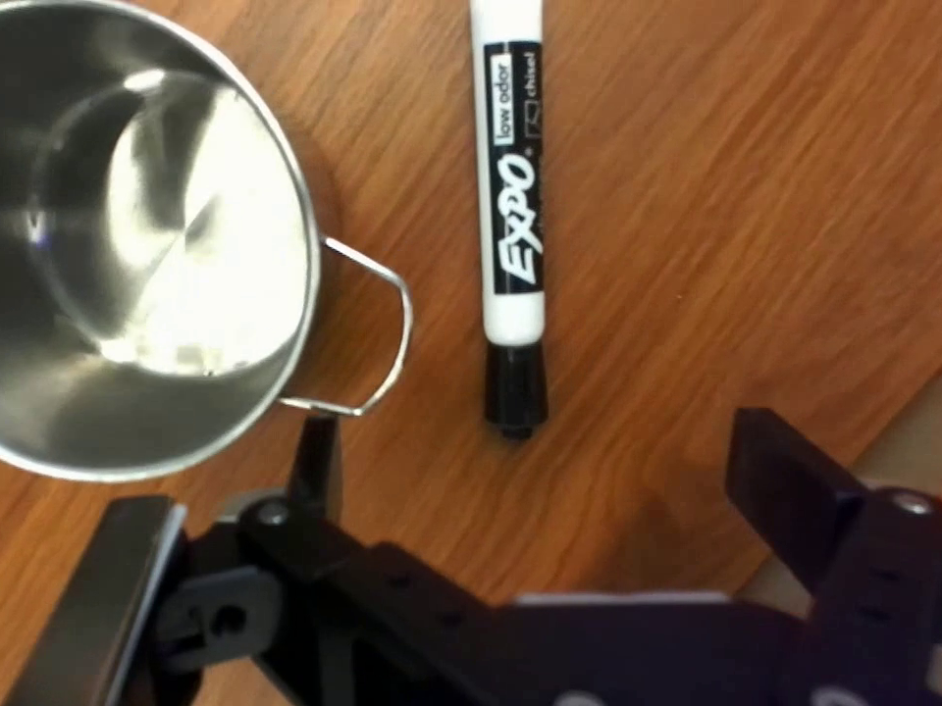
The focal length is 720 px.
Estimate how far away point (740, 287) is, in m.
0.207
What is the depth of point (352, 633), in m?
0.091
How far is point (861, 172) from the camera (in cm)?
20.0
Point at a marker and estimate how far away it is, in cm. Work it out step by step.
Pixel: (506, 317)
Opposite edges: (480, 219), (541, 219)
Size in pixels = 541 − 480 = 61 px
True size ≈ 1.6 cm
Depth = focal length × true size ÷ size in pixels = 720 × 1.6 ÷ 61 = 18.9 cm
